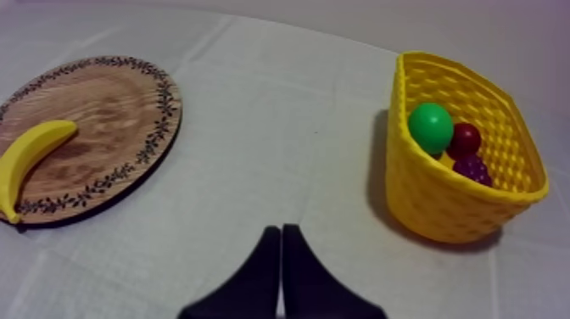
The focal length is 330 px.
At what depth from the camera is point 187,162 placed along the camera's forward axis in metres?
0.339

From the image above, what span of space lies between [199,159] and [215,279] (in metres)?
0.138

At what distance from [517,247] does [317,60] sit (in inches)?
15.97

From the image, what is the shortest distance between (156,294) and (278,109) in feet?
0.888

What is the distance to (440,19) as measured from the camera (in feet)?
1.803

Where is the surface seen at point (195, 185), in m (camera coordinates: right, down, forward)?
(-0.100, 0.024, 0.322)

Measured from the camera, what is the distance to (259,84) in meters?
0.451

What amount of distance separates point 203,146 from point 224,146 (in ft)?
0.079

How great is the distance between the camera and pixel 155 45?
492 millimetres

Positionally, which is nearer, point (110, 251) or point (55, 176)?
point (110, 251)

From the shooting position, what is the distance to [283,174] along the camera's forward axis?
0.349 metres

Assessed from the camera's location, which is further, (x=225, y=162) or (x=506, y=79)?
(x=506, y=79)

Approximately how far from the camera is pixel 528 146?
1.020 feet

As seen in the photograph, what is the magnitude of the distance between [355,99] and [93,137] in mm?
353

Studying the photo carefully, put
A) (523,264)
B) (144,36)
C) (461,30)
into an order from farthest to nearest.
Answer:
(461,30)
(144,36)
(523,264)

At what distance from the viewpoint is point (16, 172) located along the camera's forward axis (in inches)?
9.99

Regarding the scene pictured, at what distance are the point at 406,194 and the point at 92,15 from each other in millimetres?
682

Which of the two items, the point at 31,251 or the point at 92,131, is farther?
the point at 92,131

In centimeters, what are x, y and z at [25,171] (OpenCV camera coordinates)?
(-29.5, 1.2, 27.2)

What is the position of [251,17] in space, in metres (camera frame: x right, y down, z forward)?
(-0.085, -0.283, 0.603)

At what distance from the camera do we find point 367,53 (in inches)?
22.51

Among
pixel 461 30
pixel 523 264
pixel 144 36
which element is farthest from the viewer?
pixel 461 30

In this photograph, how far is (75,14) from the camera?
554 millimetres
